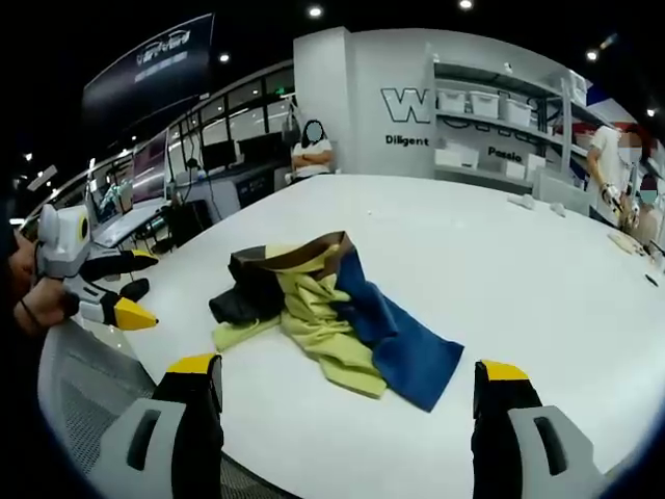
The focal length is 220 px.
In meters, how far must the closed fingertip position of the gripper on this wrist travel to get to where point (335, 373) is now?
0.101

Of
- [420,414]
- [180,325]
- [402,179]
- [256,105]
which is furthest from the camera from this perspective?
[256,105]

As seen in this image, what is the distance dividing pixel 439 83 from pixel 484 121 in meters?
0.856

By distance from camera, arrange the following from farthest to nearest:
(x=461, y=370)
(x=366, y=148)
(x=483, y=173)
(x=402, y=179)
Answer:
(x=366, y=148)
(x=483, y=173)
(x=402, y=179)
(x=461, y=370)

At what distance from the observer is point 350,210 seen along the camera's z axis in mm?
630

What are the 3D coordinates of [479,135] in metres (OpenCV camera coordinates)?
(1.606, -1.482, 1.928)

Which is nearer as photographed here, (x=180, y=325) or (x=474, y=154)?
(x=180, y=325)

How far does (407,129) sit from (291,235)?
8.068 ft

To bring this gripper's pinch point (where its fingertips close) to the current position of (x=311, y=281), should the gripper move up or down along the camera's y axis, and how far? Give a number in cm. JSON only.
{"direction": "up", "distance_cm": 3.1}

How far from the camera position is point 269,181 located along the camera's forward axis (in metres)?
2.277

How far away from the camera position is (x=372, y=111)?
223.2 centimetres

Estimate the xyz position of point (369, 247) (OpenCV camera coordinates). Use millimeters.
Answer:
(50, -25, 434)

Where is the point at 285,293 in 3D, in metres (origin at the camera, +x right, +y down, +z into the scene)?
(-0.076, 0.043, 0.272)

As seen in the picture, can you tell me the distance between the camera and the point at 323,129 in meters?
2.131

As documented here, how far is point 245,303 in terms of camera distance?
266 millimetres

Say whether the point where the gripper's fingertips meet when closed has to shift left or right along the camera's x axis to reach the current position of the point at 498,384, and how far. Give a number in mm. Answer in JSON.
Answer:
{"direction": "right", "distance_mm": 54}

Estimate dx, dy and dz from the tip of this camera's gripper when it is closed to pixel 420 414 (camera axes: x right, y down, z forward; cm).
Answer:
(6.1, 9.0, 3.3)

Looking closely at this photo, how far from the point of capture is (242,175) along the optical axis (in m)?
1.952

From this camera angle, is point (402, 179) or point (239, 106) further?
point (239, 106)

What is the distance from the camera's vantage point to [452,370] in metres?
0.192

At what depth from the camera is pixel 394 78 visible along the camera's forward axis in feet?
6.275

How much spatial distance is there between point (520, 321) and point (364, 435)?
25.8 cm

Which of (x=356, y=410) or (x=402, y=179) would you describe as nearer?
(x=356, y=410)

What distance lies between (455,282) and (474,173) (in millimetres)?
1948

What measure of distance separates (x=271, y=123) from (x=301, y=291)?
12.763 feet

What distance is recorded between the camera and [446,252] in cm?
40.4

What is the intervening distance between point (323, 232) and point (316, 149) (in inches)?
76.04
